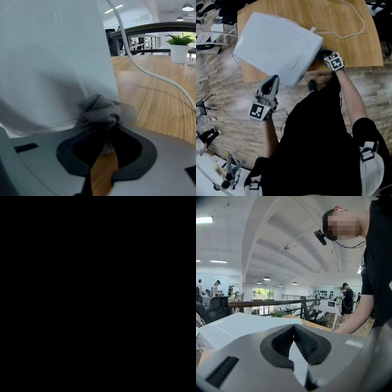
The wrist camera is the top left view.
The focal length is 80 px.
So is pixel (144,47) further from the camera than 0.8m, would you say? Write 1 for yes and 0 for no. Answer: 1
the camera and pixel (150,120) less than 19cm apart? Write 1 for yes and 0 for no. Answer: 1
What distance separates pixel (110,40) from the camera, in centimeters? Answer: 82.7cm
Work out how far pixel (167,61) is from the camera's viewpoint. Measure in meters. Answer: 0.303m
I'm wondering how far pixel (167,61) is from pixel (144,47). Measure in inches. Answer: 69.5in
